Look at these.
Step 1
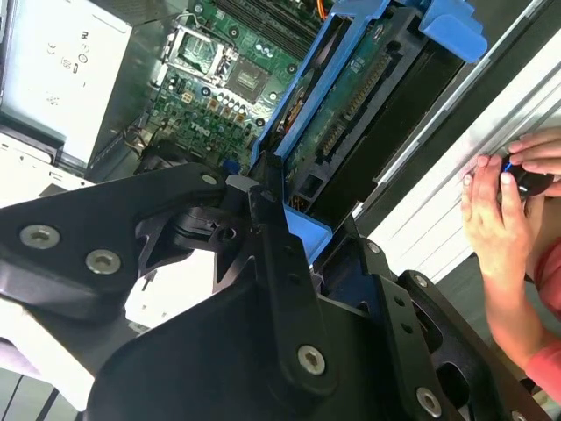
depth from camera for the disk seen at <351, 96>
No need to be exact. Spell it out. twelve centimetres
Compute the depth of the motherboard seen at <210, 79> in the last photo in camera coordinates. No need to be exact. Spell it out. forty centimetres
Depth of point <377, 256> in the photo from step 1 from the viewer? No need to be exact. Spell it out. twelve centimetres
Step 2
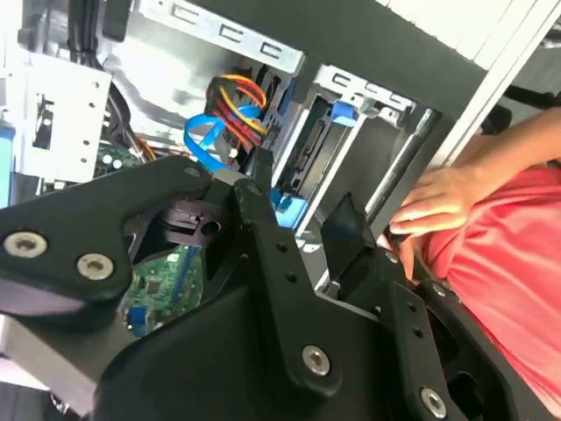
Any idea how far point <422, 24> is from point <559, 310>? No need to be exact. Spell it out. fifty-five centimetres
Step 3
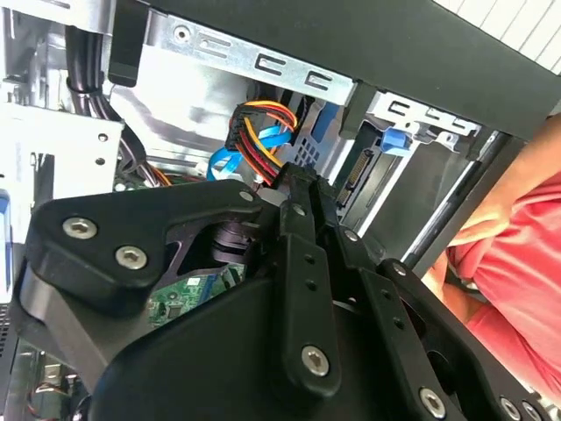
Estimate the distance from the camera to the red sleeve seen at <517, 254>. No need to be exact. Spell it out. sixty-five centimetres
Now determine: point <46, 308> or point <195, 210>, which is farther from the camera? point <195, 210>
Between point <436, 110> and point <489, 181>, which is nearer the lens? point <436, 110>
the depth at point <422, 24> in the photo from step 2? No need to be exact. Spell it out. thirty-nine centimetres
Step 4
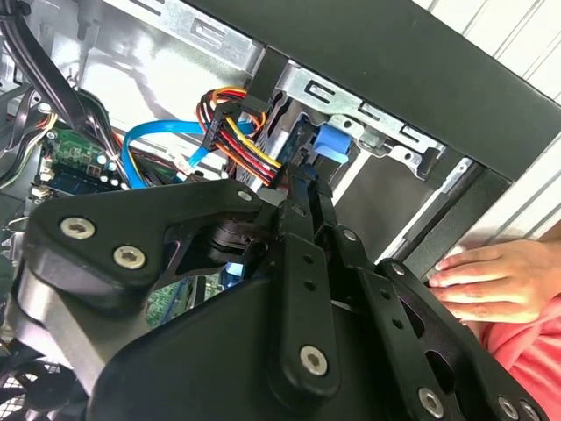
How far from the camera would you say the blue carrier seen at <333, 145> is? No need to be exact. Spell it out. sixteen centimetres
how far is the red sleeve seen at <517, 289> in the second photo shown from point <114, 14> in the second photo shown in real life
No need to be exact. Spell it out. seventy-seven centimetres
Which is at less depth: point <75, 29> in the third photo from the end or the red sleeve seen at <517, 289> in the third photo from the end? point <75, 29> in the third photo from the end
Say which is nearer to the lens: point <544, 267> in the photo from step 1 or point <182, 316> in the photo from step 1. point <182, 316> in the photo from step 1
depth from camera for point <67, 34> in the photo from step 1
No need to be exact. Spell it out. twenty-six centimetres
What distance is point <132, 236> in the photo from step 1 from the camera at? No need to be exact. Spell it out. eight centimetres
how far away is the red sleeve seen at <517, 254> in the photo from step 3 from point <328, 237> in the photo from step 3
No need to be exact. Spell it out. sixty-nine centimetres
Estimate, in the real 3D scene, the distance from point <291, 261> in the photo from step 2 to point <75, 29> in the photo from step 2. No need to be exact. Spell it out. sixteen centimetres
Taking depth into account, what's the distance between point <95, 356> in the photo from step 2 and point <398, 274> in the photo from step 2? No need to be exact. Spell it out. nine centimetres
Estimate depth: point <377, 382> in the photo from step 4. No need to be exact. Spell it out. seven centimetres
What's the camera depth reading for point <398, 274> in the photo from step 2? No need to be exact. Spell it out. eleven centimetres
